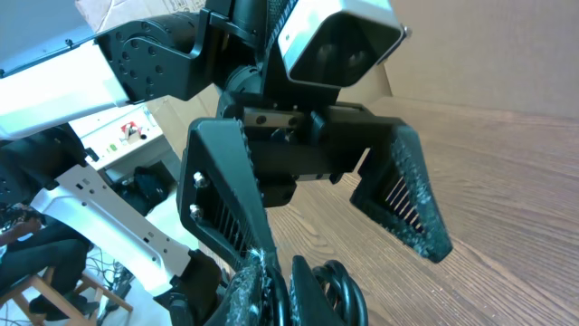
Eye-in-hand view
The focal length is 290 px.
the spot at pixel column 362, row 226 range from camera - 57.2 cm
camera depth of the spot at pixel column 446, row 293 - 39.7 cm
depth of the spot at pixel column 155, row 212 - 322.7 cm
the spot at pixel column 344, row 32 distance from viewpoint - 12.5 cm
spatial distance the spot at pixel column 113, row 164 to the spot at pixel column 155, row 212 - 75.3 cm
